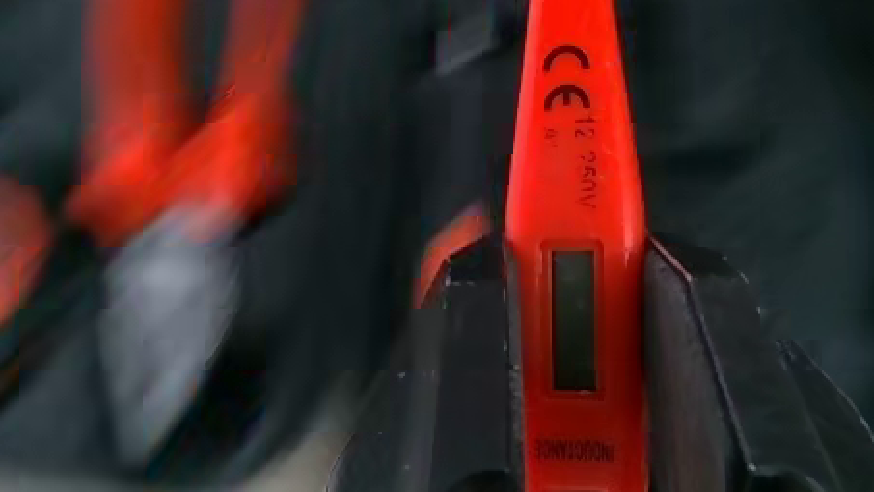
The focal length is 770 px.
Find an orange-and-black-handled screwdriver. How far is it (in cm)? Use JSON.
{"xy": [575, 220], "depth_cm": 8.9}
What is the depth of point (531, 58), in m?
0.093
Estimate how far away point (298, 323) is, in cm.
17.0
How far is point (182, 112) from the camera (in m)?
0.185
